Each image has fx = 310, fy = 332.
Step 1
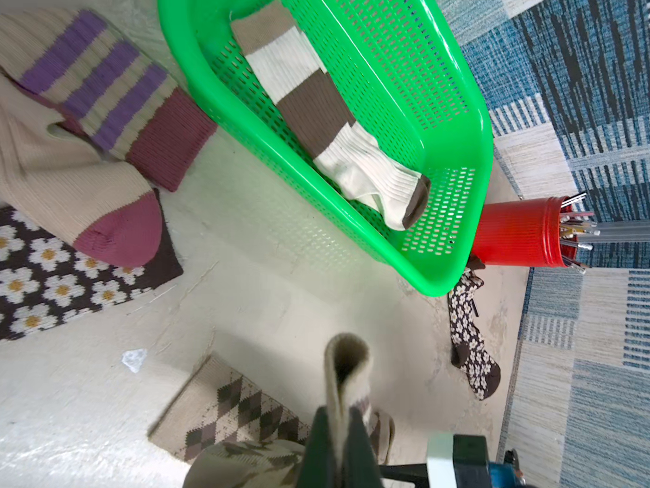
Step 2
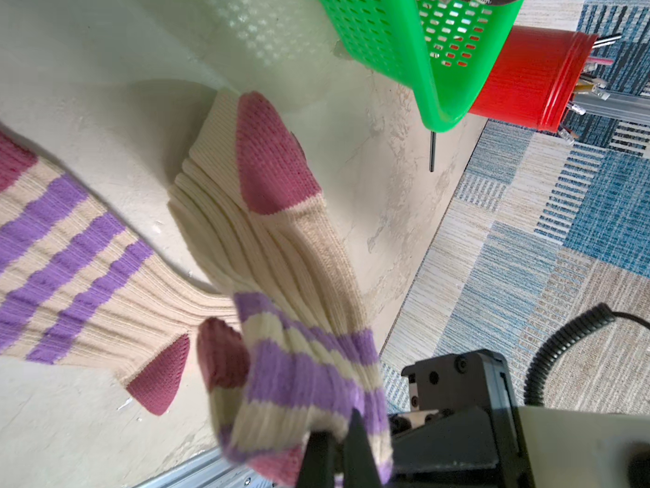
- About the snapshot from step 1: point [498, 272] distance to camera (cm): 63
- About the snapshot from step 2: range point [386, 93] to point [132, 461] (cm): 37
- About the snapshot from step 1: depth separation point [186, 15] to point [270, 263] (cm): 13
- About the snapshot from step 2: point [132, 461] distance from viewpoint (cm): 24
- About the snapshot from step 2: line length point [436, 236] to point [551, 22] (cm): 44
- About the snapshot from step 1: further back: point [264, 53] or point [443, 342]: point [443, 342]
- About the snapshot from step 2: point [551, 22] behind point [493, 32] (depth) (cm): 29
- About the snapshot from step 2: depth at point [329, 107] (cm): 26
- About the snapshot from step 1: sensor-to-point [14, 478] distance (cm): 21
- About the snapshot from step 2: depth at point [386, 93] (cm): 32
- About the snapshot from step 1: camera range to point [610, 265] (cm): 67
